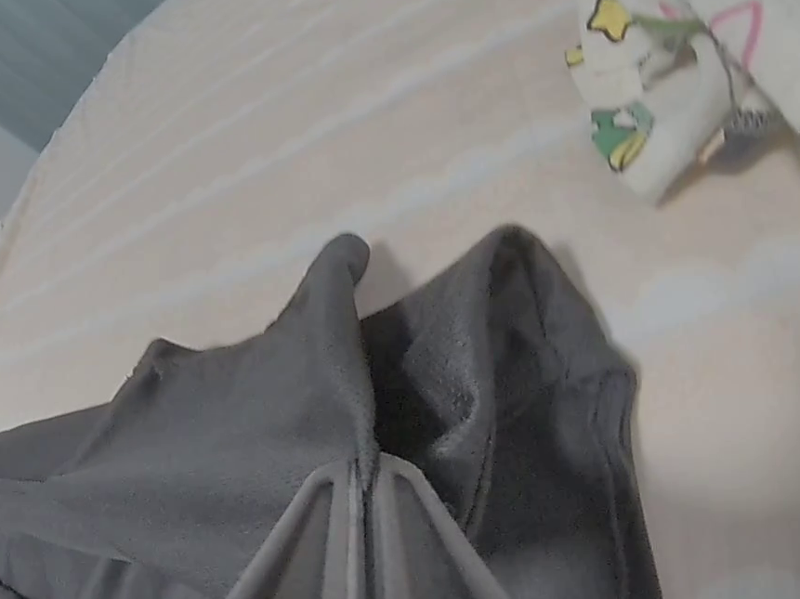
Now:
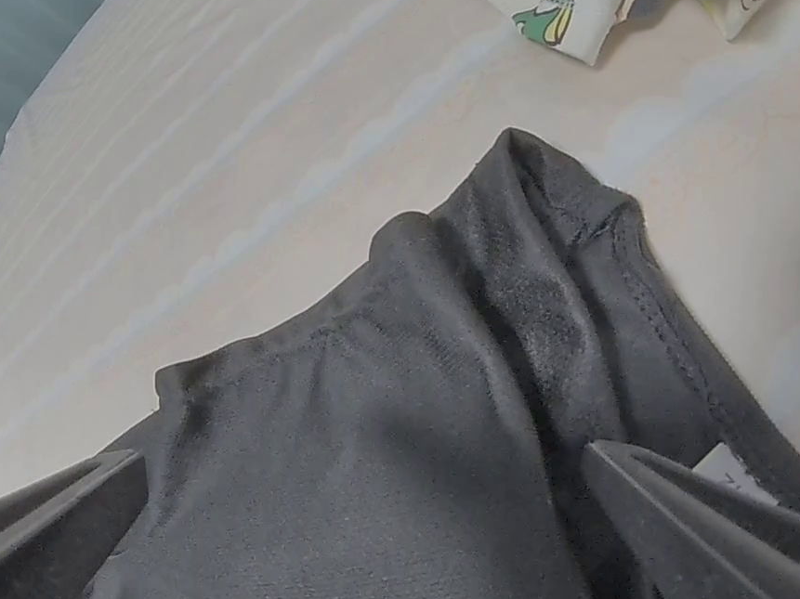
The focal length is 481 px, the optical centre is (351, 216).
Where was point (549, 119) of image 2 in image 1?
[588, 247]
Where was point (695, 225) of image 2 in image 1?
[692, 423]
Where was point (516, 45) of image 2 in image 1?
[584, 146]
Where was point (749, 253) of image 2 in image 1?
[733, 475]
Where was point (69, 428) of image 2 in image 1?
[82, 370]
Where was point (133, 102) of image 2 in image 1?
[220, 68]
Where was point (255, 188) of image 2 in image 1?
[298, 206]
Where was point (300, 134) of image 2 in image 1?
[353, 165]
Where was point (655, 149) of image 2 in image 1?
[685, 322]
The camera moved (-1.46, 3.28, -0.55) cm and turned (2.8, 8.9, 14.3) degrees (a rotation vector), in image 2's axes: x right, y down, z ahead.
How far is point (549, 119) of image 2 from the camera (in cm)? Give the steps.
Same point in image 1: (588, 247)
Lens distortion: too large to triangulate
Estimated depth: about 15.4 cm
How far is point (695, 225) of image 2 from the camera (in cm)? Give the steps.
Same point in image 1: (692, 423)
Lens distortion: too large to triangulate
Estimated depth: about 11.3 cm
